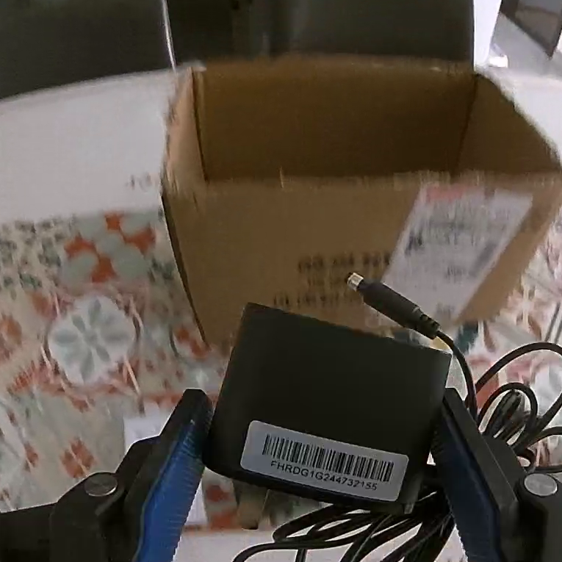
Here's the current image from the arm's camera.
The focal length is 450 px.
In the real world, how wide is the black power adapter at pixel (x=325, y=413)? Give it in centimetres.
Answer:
5.1 centimeters
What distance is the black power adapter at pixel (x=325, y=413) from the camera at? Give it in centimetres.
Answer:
10.0 centimeters
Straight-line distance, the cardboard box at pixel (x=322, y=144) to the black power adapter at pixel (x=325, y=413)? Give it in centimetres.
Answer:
30.6 centimeters
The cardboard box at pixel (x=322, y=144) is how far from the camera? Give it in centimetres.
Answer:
36.8 centimeters
